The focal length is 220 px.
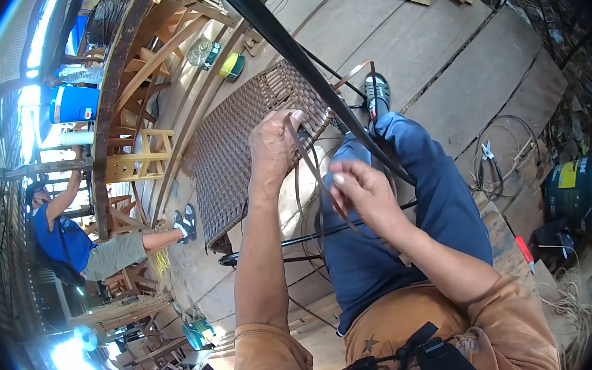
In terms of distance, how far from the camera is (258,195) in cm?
29.5

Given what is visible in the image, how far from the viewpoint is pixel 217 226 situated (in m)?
0.41

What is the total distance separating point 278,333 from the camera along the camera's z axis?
253 millimetres

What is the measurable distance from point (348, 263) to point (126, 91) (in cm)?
110.8

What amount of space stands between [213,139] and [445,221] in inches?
22.33

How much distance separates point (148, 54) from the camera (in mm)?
1415

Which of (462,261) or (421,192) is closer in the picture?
(462,261)

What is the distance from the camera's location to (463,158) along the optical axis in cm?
61.3

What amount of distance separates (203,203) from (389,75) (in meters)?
0.78

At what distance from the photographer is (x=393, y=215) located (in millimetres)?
254

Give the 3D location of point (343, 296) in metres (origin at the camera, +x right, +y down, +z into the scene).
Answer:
(0.113, 0.266, 0.460)

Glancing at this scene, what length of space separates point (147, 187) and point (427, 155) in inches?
98.25

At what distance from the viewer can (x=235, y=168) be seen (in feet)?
1.38

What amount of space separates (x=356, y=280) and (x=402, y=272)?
10.8 cm

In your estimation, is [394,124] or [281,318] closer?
[281,318]

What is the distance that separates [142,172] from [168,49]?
0.99m

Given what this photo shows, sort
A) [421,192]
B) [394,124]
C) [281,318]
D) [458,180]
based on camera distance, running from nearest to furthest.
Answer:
1. [281,318]
2. [458,180]
3. [421,192]
4. [394,124]

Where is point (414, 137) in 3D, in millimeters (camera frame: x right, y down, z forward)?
(310, -123, 495)

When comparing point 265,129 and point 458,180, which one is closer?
point 265,129

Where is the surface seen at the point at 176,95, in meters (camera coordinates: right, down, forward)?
(-1.004, -0.745, 1.503)

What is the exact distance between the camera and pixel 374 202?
0.26 meters

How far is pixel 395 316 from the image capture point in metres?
0.28

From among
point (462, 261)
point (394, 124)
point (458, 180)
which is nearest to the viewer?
point (462, 261)
